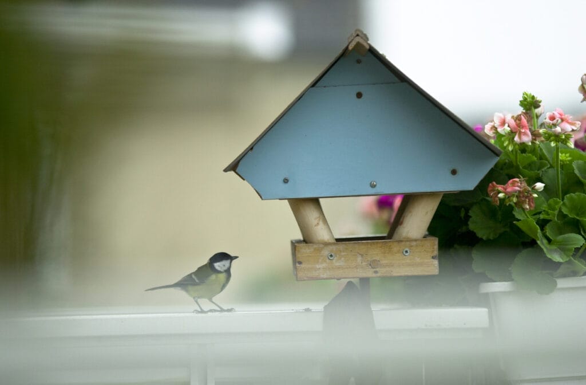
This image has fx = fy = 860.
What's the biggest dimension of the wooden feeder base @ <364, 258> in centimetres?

18.6 centimetres

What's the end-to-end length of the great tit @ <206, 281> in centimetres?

14.4 centimetres

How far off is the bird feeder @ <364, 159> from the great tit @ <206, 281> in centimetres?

33.3 centimetres

